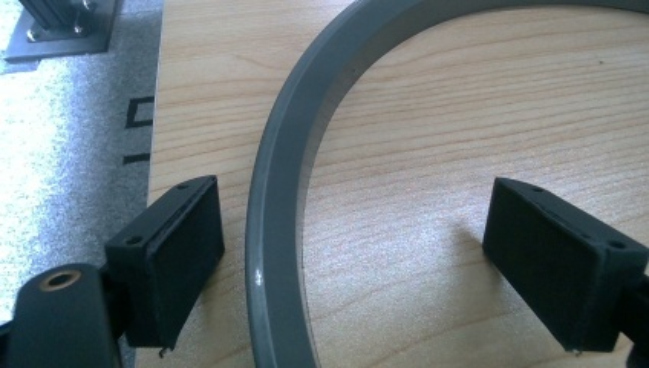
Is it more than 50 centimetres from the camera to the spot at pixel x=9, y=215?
yes
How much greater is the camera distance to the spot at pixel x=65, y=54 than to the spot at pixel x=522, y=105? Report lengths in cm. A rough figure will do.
87 centimetres
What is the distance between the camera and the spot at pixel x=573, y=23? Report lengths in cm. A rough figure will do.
15 centimetres
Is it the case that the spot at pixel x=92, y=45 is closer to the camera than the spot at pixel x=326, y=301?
no
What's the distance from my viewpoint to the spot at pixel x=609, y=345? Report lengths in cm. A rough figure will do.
6 centimetres
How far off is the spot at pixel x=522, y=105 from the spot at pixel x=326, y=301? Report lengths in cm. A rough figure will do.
11 centimetres
